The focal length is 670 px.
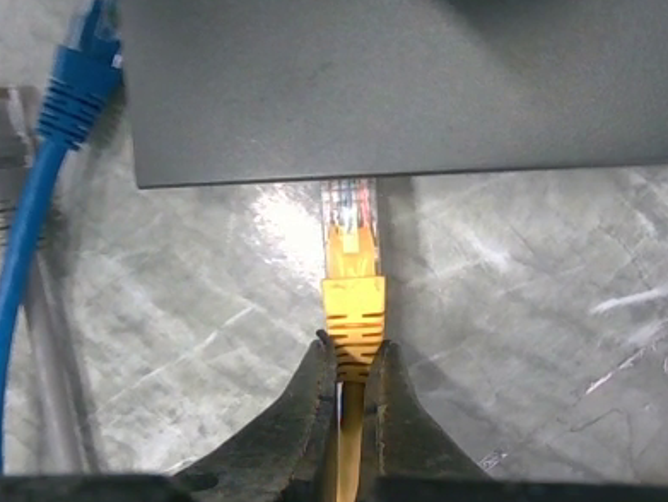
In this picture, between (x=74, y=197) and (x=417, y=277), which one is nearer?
(x=417, y=277)

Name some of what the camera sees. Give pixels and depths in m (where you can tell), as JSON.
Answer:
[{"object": "blue cable", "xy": [77, 82]}, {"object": "yellow plug", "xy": [351, 287], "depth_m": 0.138}]

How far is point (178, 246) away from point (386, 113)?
70mm

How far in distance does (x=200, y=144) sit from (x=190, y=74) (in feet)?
0.045

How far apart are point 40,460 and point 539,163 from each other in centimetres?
15.7

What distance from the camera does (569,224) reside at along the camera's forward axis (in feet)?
0.473

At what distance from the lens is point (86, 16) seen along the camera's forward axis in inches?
6.19

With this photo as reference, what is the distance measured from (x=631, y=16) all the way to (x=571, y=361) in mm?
74

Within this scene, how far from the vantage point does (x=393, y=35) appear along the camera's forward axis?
0.124 meters

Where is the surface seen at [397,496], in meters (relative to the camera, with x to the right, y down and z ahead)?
(0.003, 0.012, 0.033)

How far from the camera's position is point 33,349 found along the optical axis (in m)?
0.180

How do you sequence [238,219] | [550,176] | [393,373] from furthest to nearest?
1. [238,219]
2. [550,176]
3. [393,373]

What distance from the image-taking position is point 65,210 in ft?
0.583

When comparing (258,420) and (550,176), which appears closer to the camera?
(258,420)

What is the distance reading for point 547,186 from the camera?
0.474ft

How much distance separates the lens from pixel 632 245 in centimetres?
14.1

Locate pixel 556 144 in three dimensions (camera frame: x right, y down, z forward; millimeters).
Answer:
(40, -19, 119)

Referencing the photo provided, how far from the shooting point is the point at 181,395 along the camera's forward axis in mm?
175
